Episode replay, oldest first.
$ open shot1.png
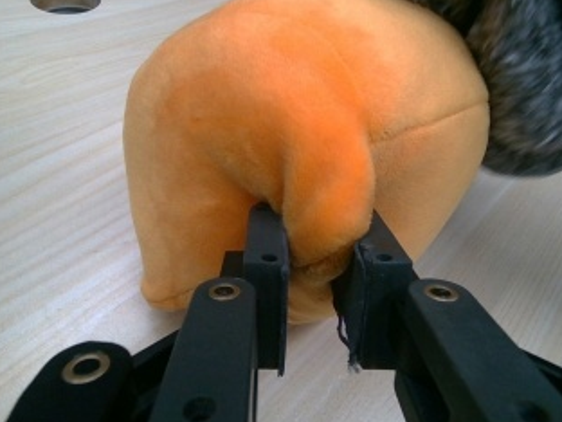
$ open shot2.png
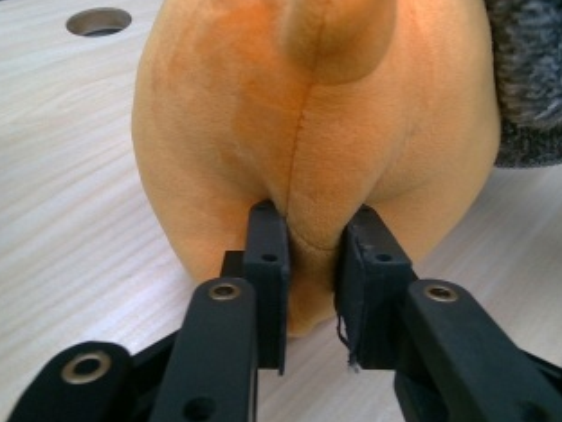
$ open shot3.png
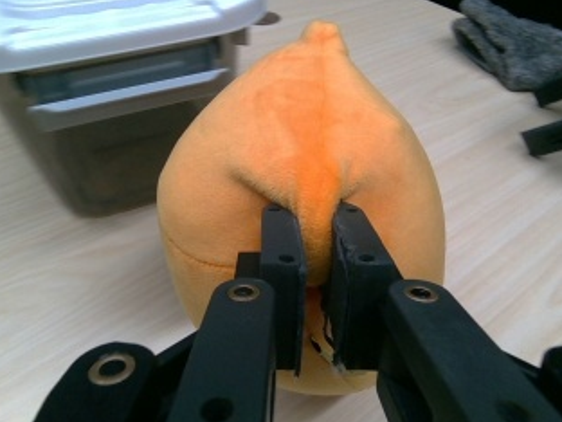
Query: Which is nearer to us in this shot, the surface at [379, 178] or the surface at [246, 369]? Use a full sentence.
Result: Of the surface at [379, 178] and the surface at [246, 369], the lower depth value goes to the surface at [246, 369].
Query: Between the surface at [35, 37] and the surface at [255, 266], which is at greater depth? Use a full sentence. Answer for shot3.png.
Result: When the surface at [35, 37] and the surface at [255, 266] are compared by camera distance, the farther is the surface at [35, 37].
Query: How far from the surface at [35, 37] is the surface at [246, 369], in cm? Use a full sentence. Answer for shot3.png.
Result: The distance from the surface at [246, 369] to the surface at [35, 37] is 17.8 centimeters.
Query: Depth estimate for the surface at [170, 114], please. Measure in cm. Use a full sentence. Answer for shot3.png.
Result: Seen from the camera, the surface at [170, 114] lies at a depth of 22.8 centimeters.
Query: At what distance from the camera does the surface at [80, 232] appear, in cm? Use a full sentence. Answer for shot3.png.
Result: Along the camera's viewing axis, the surface at [80, 232] is 26.4 centimeters out.
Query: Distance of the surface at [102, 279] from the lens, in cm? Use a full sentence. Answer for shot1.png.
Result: Looking through the camera, the surface at [102, 279] is about 16.1 centimeters away.
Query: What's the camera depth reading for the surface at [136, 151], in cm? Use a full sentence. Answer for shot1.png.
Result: The camera is separated from the surface at [136, 151] by 10.5 centimeters.
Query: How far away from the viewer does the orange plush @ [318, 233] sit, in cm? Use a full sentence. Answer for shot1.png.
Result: The distance from the camera to the orange plush @ [318, 233] is 8.3 centimeters.
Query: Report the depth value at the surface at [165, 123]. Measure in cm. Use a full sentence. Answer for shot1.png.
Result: The camera sees the surface at [165, 123] at a depth of 9.4 centimeters.
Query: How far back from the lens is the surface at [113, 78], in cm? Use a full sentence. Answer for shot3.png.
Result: Relative to the camera, the surface at [113, 78] sits at a depth of 18.6 centimeters.
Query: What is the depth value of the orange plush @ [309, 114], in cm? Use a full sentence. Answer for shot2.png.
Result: The distance between the lens and the orange plush @ [309, 114] is 8.6 centimeters.
